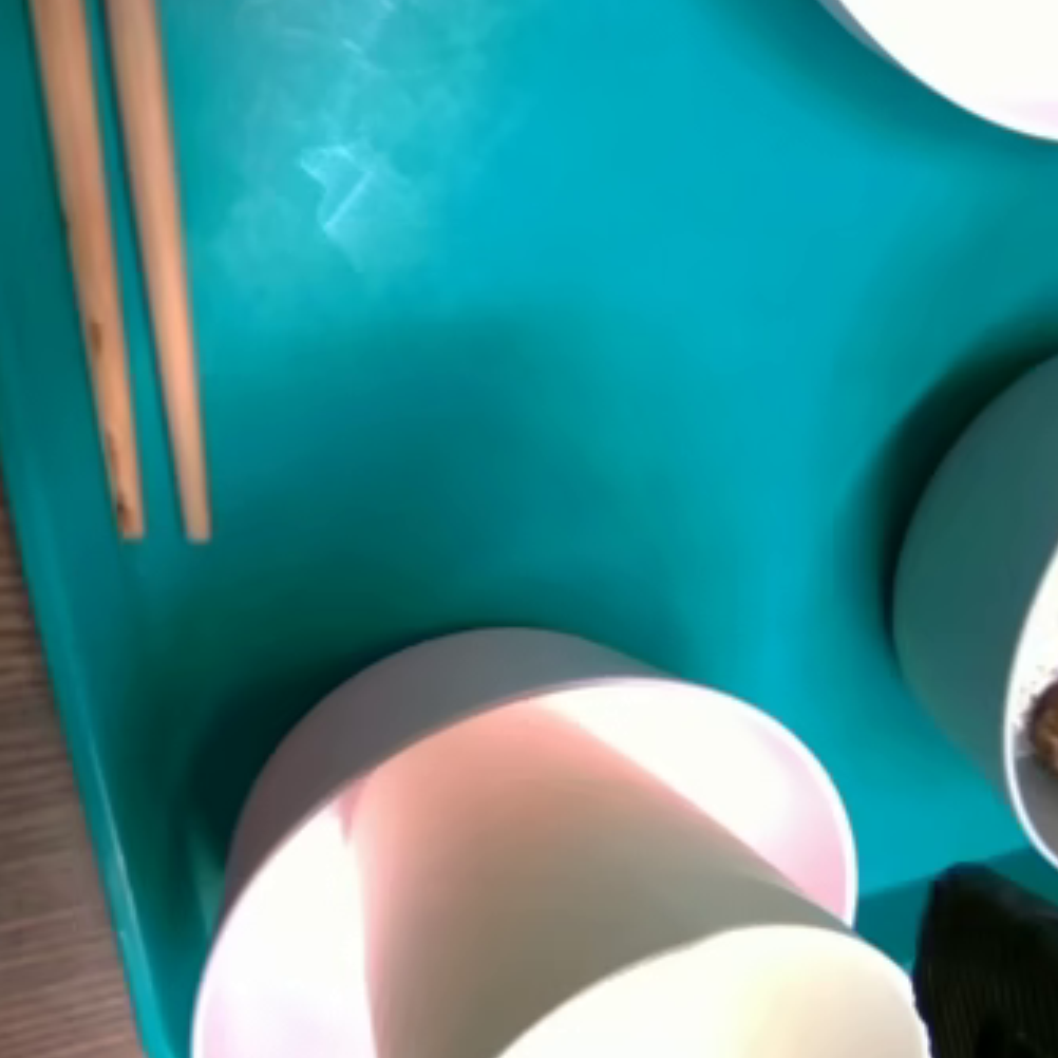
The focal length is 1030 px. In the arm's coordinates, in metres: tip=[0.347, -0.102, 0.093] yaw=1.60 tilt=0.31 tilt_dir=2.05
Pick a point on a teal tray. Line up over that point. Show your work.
Teal tray: pixel (635, 274)
Spot straight below the gripper: (273, 557)
Error right in the image: about 0.067 m
Error up in the image: about 0.049 m
Image right, in the arm's axes = (cos(yaw), sin(yaw)) = (cos(1.60), sin(1.60)) = (-0.029, 1.000)
Image up, in the arm's axes = (-sin(yaw), cos(yaw)) = (-1.000, -0.029)
Move = error right * image right + error up * image up = 0.067 * (-0.029, 1.000) + 0.049 * (-1.000, -0.029) = (-0.051, 0.066) m
Target = tip + move = (0.347, -0.102) + (-0.051, 0.066) = (0.296, -0.036) m
Length of the move = sqrt((-0.051)^2 + 0.066^2) = 0.083 m
Lined up before moving (within 0.02 m)? 0.083 >= 0.02, so no
